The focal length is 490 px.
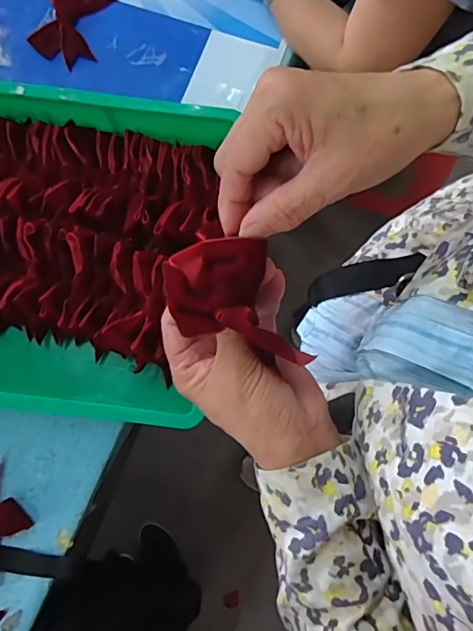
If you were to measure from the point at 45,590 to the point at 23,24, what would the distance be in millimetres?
741

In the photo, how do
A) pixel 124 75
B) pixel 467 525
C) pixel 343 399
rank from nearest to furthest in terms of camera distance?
pixel 467 525 < pixel 343 399 < pixel 124 75

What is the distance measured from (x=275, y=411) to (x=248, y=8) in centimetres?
65.4

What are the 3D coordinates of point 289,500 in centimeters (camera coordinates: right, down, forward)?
(3.0, 10.2, 26.7)

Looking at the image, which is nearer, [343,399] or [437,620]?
[437,620]

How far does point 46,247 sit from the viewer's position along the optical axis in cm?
57.7

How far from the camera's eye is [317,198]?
0.233 metres

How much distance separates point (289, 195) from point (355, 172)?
0.033 meters

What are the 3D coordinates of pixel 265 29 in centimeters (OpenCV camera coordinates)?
(4.2, -40.4, 68.4)

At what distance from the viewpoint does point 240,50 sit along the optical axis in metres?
0.705

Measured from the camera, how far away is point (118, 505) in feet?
4.280

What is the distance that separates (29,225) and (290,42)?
42.8cm

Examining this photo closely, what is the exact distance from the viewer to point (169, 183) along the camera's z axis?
1.968 ft

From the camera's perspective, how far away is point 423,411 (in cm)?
22.1

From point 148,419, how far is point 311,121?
0.363m

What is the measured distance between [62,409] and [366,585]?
0.352m

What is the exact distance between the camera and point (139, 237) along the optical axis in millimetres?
616

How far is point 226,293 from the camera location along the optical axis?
250mm

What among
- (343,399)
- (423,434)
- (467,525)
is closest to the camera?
(467,525)

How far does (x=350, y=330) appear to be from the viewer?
35.7 cm

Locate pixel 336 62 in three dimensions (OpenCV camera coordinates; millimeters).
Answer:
(132, -329, 625)

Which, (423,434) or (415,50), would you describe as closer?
(423,434)

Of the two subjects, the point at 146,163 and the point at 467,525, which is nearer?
the point at 467,525
